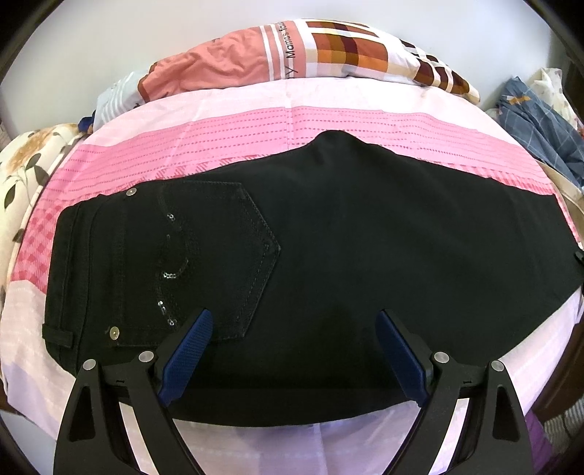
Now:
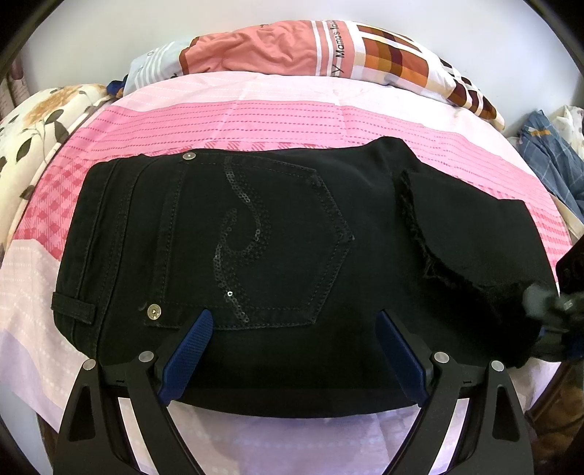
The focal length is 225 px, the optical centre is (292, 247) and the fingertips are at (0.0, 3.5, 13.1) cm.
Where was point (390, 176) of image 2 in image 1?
[333, 172]
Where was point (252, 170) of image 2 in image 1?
[182, 195]
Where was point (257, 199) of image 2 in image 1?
[186, 223]
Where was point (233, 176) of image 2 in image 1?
[164, 205]
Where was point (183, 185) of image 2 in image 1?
[127, 221]
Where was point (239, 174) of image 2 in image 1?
[170, 201]
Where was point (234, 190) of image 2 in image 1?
[167, 218]
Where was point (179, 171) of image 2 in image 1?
[122, 208]
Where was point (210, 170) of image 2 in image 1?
[146, 203]
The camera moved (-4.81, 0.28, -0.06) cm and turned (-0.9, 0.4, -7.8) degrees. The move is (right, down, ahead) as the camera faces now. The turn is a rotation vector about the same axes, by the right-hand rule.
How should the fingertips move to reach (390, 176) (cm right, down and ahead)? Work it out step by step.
Same point in image 1: (333, 172)
Lens distortion: too large to triangulate
Estimated depth: about 18.2 cm
Right of the camera: about 8.8 cm
Down from the camera: about -6.3 cm
From the fingertips = (right, down, depth) - fingertips = (8.8, -6.3, 18.2) - (0.0, 3.5, 13.1) = (8.8, -9.8, 5.1) cm
Between the fingers? no
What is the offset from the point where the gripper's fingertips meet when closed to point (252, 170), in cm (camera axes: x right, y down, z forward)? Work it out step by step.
Same point in image 1: (182, 195)
Lens distortion: too large to triangulate
Estimated depth: about 15.1 cm
Right of the camera: about -2.8 cm
Down from the camera: about -5.4 cm
From the fingertips = (right, down, depth) - fingertips = (-2.8, -5.4, 15.1) - (0.0, 3.5, 13.1) = (-2.8, -8.9, 2.0) cm
Between the fingers? no
